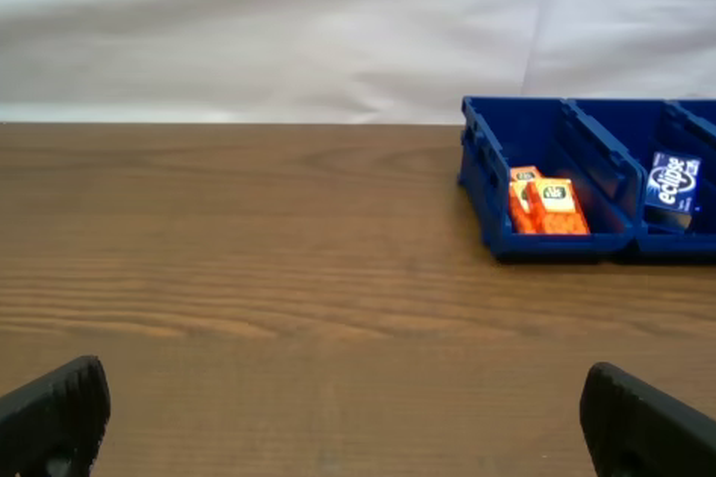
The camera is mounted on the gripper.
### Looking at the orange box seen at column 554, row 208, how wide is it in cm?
3.6 cm, roughly.

